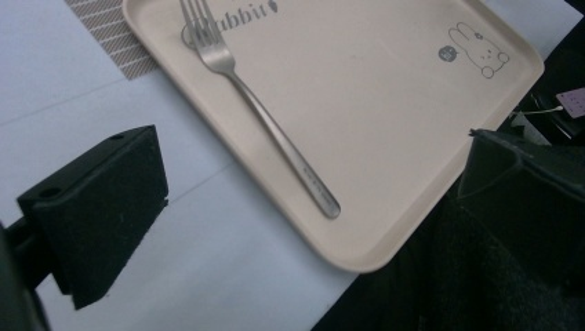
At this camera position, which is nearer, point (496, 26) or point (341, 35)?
point (341, 35)

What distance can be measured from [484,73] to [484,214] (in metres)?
0.31

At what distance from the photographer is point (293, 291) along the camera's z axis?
174 millimetres

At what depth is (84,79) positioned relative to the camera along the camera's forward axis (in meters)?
0.20

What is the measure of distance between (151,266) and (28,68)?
0.489 feet

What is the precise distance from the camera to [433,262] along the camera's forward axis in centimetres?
26.0

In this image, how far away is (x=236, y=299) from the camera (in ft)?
0.54

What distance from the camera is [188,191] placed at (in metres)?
0.18

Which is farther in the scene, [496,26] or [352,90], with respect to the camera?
[496,26]

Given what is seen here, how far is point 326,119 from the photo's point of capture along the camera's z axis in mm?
233

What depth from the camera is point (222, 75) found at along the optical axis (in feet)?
0.73

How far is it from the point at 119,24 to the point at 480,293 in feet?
1.10

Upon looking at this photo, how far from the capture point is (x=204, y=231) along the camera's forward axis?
0.17m

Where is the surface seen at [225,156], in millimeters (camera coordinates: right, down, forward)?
(-45, -6, 200)

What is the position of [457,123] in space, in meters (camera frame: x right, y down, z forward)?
(0.152, -0.039, 0.274)

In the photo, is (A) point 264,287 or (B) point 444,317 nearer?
(A) point 264,287

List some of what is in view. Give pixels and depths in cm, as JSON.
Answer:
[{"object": "tray", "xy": [385, 88], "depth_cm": 26.7}, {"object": "fork", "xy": [276, 130], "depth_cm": 21.4}]

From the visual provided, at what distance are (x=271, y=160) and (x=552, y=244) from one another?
0.16 metres
